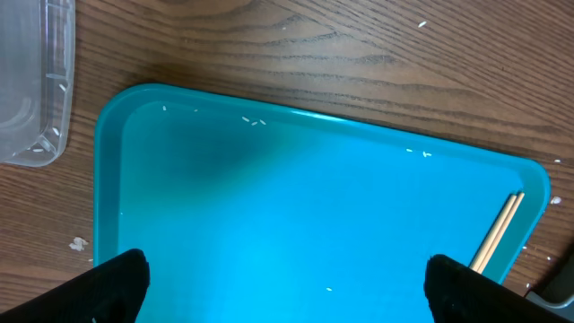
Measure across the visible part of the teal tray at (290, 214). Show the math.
Physical size ~ 41.7 cm
Edge pixels: (94, 202), (543, 208)
Size in the image = sqrt((543 - 94)**2 + (208 - 202)**2) = 449 px
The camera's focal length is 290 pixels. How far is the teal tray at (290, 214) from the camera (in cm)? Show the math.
Depth = focal length * physical size / size in the image = 290 * 41.7 / 449 = 26.9 cm
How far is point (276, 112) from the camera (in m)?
0.24
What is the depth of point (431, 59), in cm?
23.8
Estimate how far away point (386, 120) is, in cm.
25.2
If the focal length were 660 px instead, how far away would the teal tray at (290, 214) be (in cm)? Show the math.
Depth = focal length * physical size / size in the image = 660 * 41.7 / 449 = 61.3 cm
